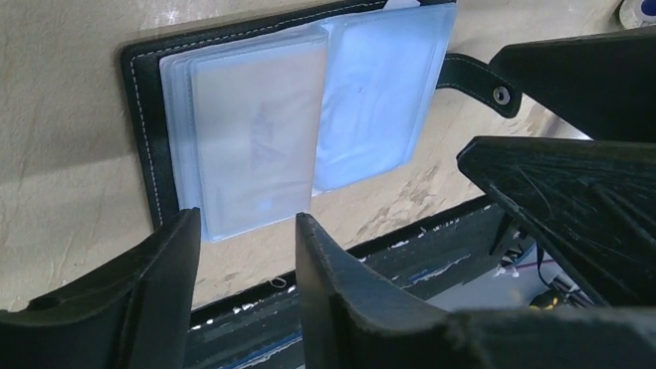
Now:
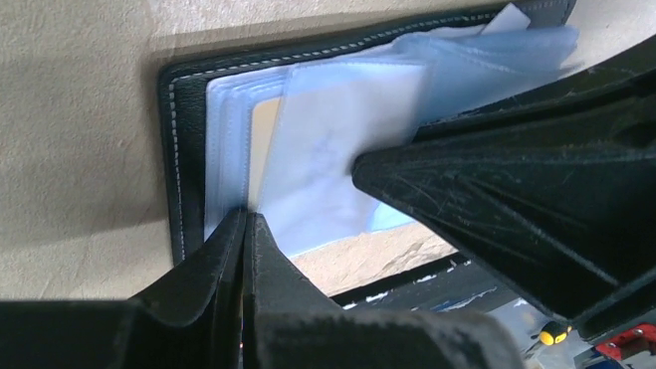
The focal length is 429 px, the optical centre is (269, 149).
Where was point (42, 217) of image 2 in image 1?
[65, 178]
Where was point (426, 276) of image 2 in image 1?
[399, 242]
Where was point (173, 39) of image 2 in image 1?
[156, 28]
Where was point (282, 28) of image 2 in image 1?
[236, 16]
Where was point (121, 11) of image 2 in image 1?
[118, 8]
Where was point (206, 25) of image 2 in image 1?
[180, 16]
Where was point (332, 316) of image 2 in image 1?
on the gripper
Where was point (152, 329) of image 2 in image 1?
on the gripper
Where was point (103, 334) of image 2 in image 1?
on the gripper
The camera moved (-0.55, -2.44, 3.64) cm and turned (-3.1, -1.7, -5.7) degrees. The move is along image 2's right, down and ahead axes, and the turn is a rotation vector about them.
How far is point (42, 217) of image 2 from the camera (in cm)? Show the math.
In image 1: (65, 178)
Lens distortion: small
With the camera's turn undone = (65, 178) rotated by (3.1, 1.7, 5.7) degrees = (80, 135)
Disparity in y = 135 − 217 = -82 px
Pixels from centre = 135 − 149 = -14 px
Depth = (focal length × move down − pixels from centre × move ahead) ÷ disparity = (429 × (-2.44) − (-14) × 3.64) ÷ (-82) = (-1046.76 − (-50.96)) ÷ (-82) = -995.8 ÷ (-82) = 12.1 cm
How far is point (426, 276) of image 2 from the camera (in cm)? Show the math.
In image 1: (399, 242)
Lens distortion: small
With the camera's turn undone = (399, 242) rotated by (3.1, 1.7, 5.7) degrees = (403, 232)
Disparity in y = 232 − 276 = -44 px
Pixels from centre = 232 − 149 = 83 px
Depth = (focal length × move down − pixels from centre × move ahead) ÷ disparity = (429 × (-2.44) − 83 × 3.64) ÷ (-44) = (-1046.76 − 302.12) ÷ (-44) = -1348.88 ÷ (-44) = 30.7 cm
